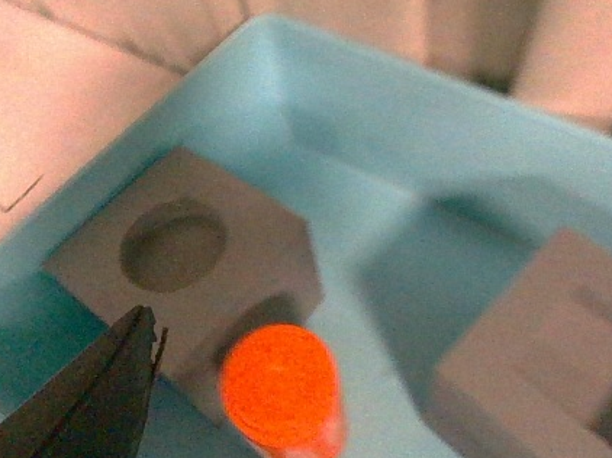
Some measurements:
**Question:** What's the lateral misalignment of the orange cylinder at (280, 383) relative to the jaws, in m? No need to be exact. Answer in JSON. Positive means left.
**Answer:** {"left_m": 0.02}

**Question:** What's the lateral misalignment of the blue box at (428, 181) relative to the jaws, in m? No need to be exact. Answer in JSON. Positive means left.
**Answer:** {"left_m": -0.05}

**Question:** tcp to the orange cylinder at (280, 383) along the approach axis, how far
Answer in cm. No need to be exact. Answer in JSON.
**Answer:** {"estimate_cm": 7}

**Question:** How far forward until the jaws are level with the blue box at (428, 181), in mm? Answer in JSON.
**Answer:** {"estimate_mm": 211}

